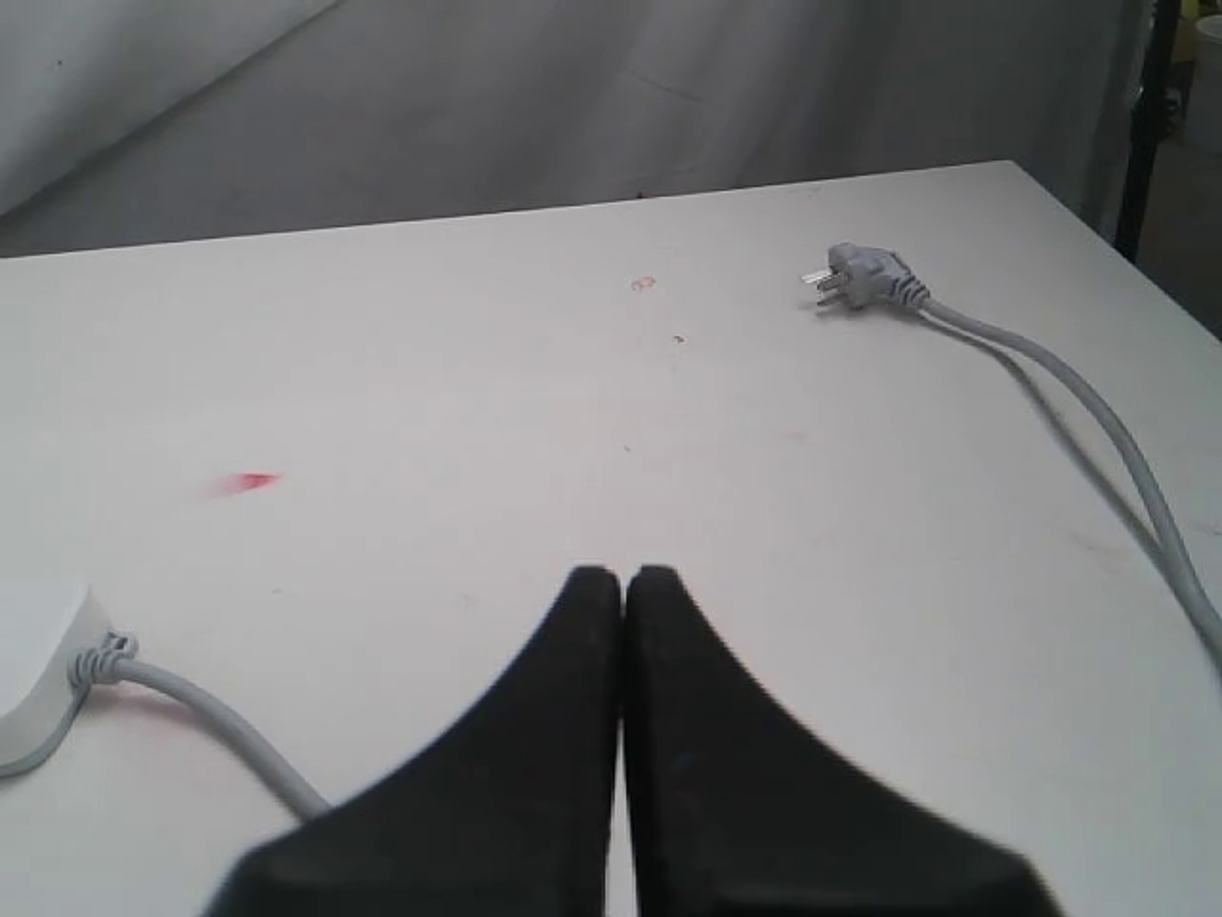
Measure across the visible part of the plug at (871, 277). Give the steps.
Real size ≈ 5.8 cm
Endpoints: (804, 277), (913, 277)
Size in the image = 913 − 804 = 109 px
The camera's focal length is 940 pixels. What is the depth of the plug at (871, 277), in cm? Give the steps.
Distance = focal length × real size / size in the image = 940 × 5.8 / 109 = 50.0 cm
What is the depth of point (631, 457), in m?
0.427
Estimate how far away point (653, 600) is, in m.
0.105
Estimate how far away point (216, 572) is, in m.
0.385
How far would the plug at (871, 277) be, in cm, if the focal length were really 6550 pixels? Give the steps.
Distance = focal length × real size / size in the image = 6550 × 5.8 / 109 = 348.5 cm
